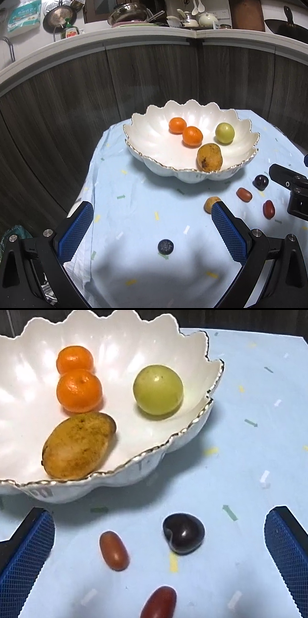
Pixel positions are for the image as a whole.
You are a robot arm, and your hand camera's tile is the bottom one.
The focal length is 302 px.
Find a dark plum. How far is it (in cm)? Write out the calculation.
Pixel: (183, 533)
Opposite edges: (166, 540), (202, 523)
Size in the image = √((202 − 166)² + (540 − 523)²) = 40 px
Physical size ≈ 2.7 cm
Distance = focal length × physical size ÷ size in the image = 302 × 2.7 ÷ 40 = 20.4 cm
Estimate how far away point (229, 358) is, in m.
0.398
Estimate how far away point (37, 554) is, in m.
0.093
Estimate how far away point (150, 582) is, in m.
0.183
